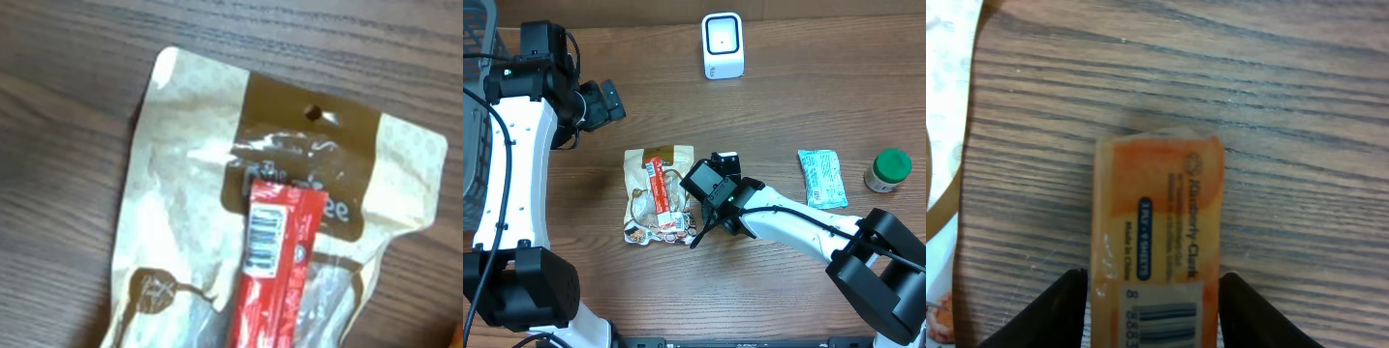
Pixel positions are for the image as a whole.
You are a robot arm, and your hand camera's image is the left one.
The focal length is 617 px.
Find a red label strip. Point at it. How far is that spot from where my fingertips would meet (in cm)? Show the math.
Where the fingertips would meet: pixel (183, 315), depth ≈ 9.5 cm
Red label strip: pixel (286, 252), depth ≈ 26.7 cm
Forward = object depth − fingertip depth = 26.7 − 9.5 = 17.2 cm
Right of the fingertips ≈ 4.3 cm
Down from the fingertips ≈ 3.3 cm
Total distance = √(forward² + right² + down²) = √(17.2² + 4.3² + 3.3²) = 18.0 cm
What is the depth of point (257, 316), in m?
0.272
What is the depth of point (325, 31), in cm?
29.2
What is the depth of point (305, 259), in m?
0.271
